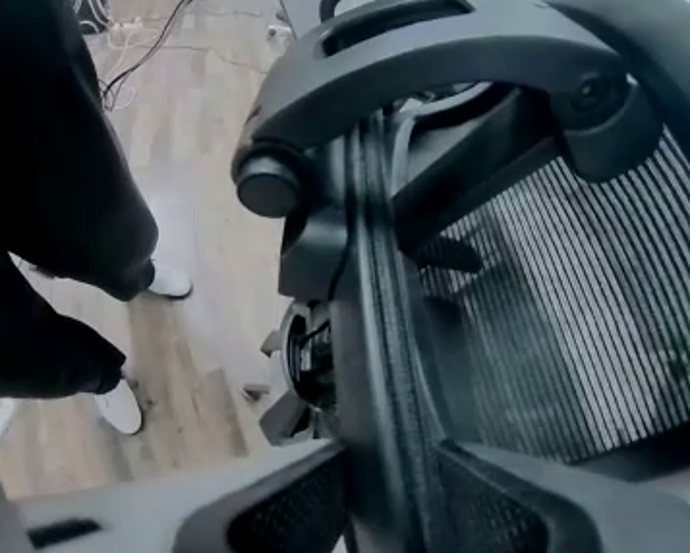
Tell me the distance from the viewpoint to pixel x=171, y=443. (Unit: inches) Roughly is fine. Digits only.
33
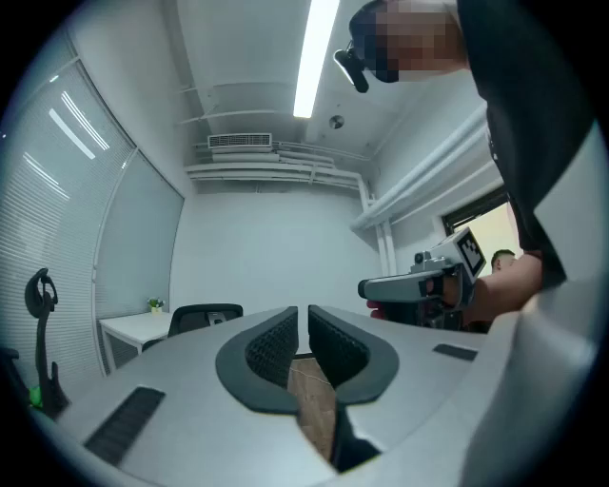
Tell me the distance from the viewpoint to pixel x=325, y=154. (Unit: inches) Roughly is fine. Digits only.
88
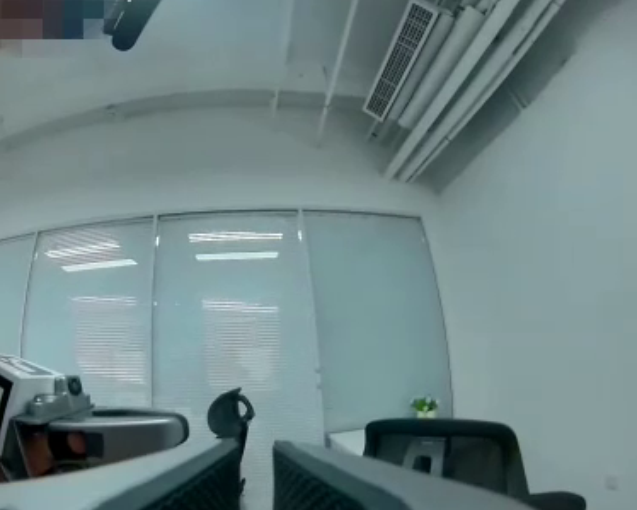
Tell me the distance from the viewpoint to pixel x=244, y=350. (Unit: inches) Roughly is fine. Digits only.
58
